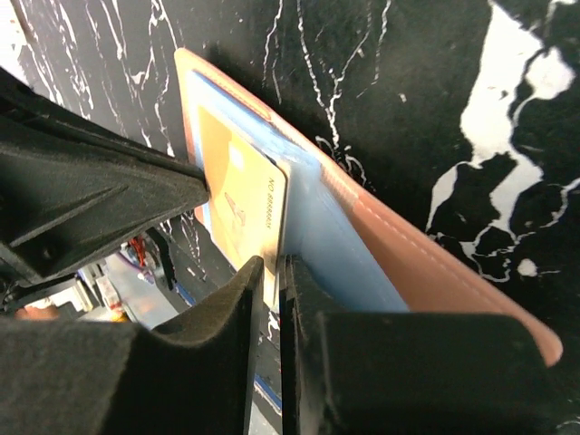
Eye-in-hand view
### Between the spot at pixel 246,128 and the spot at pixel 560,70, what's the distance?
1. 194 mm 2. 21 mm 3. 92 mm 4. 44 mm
3

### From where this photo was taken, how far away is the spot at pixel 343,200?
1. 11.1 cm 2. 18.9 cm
1

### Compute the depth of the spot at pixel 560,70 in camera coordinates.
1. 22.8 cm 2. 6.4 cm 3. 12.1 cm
2

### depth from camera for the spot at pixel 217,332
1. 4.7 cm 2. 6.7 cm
2

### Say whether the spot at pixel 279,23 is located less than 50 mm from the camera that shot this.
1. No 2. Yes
1

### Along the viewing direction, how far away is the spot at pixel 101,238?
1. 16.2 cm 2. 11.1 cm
1

